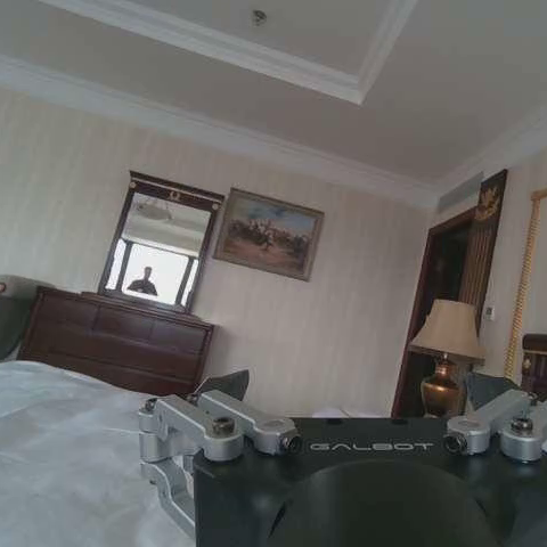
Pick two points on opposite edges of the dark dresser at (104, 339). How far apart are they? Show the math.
Physical span ~ 112.3 cm
Edges: (30, 323), (204, 362)
Apparent span = sqrt((204 - 30)**2 + (362 - 323)**2) = 178 px
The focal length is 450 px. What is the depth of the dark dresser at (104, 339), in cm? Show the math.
Depth = focal length * physical span / apparent span = 450 * 112.3 / 178 = 283.9 cm
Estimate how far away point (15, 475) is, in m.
0.728
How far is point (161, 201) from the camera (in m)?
3.515
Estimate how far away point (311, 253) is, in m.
3.758
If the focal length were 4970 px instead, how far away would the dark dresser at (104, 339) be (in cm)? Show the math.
Depth = focal length * physical span / apparent span = 4970 * 112.3 / 178 = 3135.6 cm
